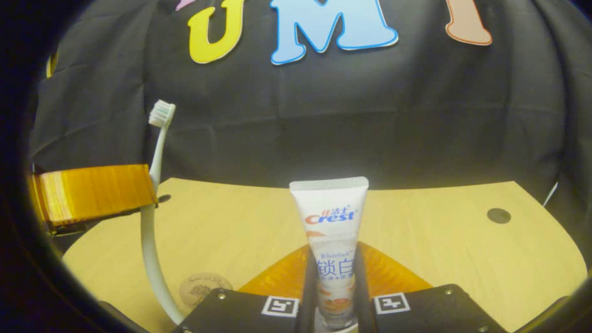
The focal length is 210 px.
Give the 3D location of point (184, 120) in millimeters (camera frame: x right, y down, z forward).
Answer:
(-432, -183, 679)

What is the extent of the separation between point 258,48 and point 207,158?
0.448m

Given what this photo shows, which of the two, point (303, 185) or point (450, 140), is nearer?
point (303, 185)

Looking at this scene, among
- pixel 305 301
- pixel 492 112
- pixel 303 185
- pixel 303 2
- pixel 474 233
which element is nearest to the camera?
pixel 305 301

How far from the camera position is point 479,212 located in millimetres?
255

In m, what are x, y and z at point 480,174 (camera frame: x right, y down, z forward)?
(0.486, 0.033, 0.385)

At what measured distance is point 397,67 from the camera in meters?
0.374

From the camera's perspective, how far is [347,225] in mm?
117

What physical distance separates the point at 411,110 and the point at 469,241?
345mm

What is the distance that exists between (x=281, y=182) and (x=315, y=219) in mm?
489

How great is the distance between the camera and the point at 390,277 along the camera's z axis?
0.297 feet

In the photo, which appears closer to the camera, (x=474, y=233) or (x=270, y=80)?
(x=474, y=233)

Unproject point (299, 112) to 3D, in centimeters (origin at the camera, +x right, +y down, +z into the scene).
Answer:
(0.6, -15.6, 51.2)

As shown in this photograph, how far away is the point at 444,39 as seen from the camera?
295mm

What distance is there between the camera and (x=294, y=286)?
94 mm

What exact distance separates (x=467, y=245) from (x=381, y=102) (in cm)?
38.3

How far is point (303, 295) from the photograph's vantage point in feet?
0.281

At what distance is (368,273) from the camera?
10.0cm

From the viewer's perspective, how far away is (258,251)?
0.969 ft

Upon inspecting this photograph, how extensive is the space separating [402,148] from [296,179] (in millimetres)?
300

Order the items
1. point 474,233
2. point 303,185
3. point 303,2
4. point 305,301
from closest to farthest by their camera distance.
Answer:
1. point 305,301
2. point 303,185
3. point 474,233
4. point 303,2

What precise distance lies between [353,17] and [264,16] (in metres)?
0.281
